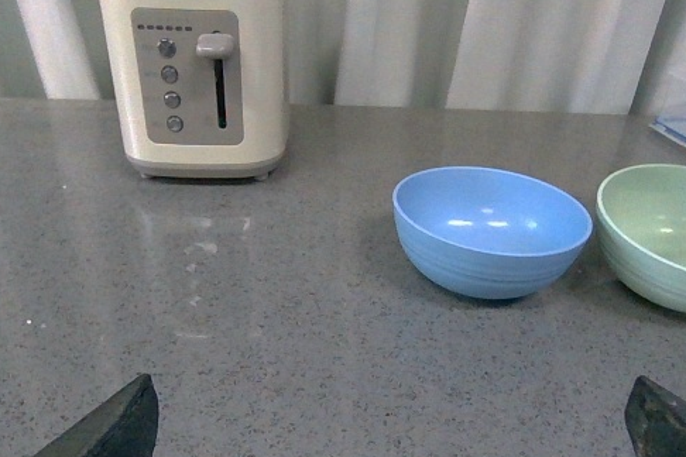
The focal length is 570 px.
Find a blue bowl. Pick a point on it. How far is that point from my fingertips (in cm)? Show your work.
Where the fingertips would meet: at (383, 396), depth ≈ 10.2 cm
Blue bowl: at (490, 233), depth ≈ 43.8 cm
Ahead = object depth − fingertip depth = 43.8 − 10.2 = 33.6 cm
Right of the fingertips ≈ 11.3 cm
Down from the fingertips ≈ -5.6 cm
Total distance = √(ahead² + right² + down²) = √(33.6² + 11.3² + (-5.6)²) = 35.9 cm
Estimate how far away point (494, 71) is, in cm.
75.1
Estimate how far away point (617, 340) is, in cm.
35.5
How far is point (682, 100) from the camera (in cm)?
70.7
